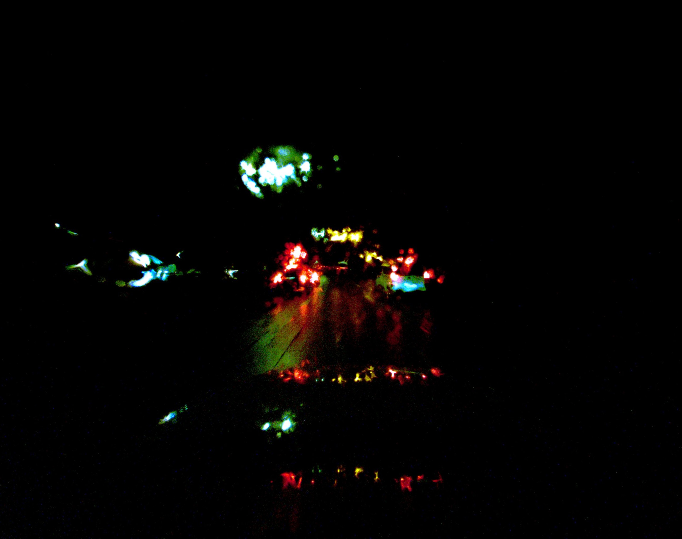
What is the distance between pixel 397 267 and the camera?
36.4 ft

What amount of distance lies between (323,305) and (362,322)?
3.43 meters

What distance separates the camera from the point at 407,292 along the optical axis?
10.9m

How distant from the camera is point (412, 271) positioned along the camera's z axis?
11085 mm

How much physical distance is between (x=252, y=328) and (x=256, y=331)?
0.42 meters

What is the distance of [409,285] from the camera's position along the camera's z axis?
11013 mm

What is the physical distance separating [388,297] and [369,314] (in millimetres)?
3030

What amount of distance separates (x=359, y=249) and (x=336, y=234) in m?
31.6

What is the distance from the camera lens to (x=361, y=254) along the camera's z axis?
71647 mm

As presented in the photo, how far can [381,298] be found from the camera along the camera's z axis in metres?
11.1

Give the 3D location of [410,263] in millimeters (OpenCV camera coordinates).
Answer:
(2799, -196, 11109)

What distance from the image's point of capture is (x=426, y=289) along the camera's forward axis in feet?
36.2

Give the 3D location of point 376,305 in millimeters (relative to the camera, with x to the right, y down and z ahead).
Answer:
(1267, 1544, 10643)

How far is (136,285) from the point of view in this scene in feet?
65.5

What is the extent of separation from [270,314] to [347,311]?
2.58 metres

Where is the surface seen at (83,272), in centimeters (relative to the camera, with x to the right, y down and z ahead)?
(-5199, 93, 5066)

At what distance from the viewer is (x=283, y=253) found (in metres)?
29.5
